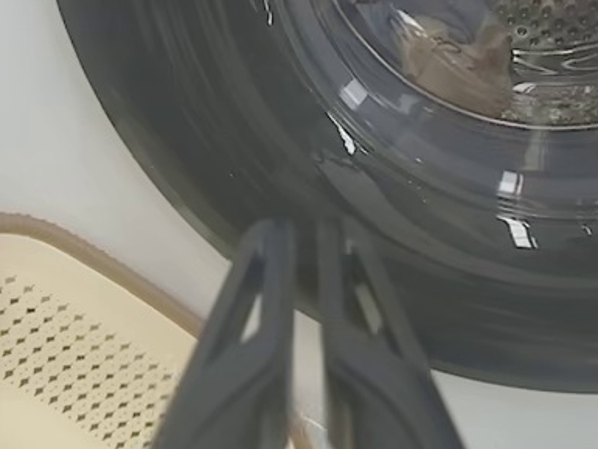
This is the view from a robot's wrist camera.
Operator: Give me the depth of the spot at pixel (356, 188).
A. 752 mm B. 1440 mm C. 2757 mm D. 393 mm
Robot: D.
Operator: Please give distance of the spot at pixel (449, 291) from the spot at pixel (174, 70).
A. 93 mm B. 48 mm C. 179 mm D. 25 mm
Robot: C.
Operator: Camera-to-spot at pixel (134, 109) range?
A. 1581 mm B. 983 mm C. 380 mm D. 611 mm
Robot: C.
